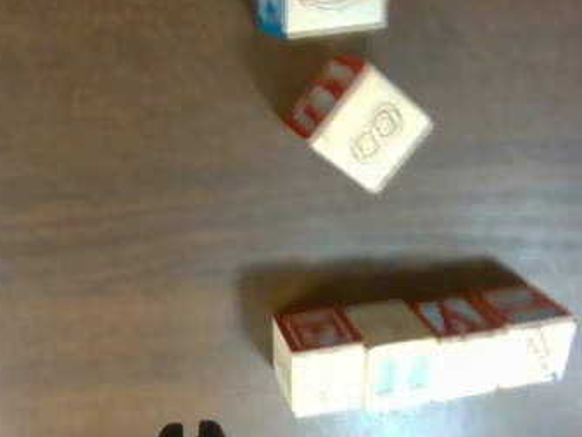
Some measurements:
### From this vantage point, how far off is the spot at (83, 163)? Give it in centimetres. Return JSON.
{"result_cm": 19}

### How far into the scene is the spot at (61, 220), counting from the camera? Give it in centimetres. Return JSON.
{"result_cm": 20}

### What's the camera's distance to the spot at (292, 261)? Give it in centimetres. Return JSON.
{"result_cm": 23}

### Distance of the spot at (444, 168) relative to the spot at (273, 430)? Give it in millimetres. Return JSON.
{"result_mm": 142}

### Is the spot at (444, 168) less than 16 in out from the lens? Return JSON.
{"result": true}

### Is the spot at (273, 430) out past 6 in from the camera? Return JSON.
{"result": true}

